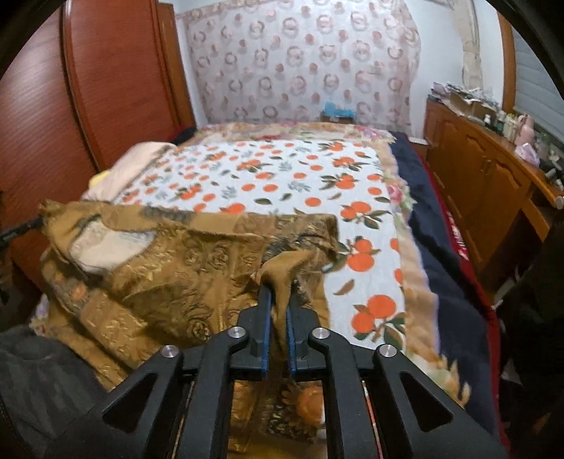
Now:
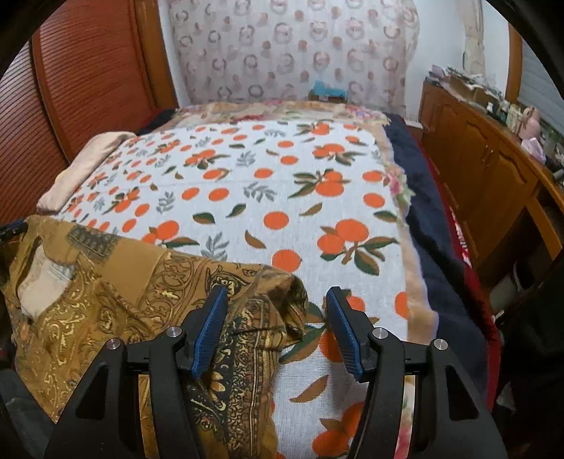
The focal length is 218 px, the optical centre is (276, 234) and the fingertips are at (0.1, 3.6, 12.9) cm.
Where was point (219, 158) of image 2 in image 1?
[264, 165]
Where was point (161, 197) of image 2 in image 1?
[224, 189]
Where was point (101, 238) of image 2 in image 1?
[178, 212]
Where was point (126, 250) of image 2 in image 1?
[207, 217]
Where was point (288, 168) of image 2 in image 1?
[317, 172]
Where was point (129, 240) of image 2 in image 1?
[208, 213]
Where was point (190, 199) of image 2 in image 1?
[249, 191]
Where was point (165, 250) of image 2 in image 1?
[243, 215]
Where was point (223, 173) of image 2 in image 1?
[270, 175]
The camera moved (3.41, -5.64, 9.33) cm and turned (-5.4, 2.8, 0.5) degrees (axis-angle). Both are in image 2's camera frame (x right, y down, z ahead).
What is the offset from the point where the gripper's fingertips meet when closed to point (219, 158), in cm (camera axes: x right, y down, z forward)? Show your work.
In image 1: (264, 165)
Lens distortion: too large to triangulate
Depth by eye ≈ 26.2 cm
Right of the camera ≈ -7.3 cm
Down from the camera ≈ -9.8 cm
Offset = (right, down, depth) − fingertips = (-7.3, -9.8, 26.2) − (0.1, 3.6, 12.9) = (-7.4, -13.4, 13.3) cm
Between the fingers? no
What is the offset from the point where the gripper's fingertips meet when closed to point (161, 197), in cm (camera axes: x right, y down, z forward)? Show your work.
In image 1: (224, 189)
Lens distortion: too large to triangulate
Depth by eye ≈ 22.3 cm
Right of the camera ≈ -13.1 cm
Down from the camera ≈ -4.2 cm
Offset = (right, down, depth) − fingertips = (-13.1, -4.2, 22.3) − (0.1, 3.6, 12.9) = (-13.2, -7.8, 9.4) cm
Between the fingers? no
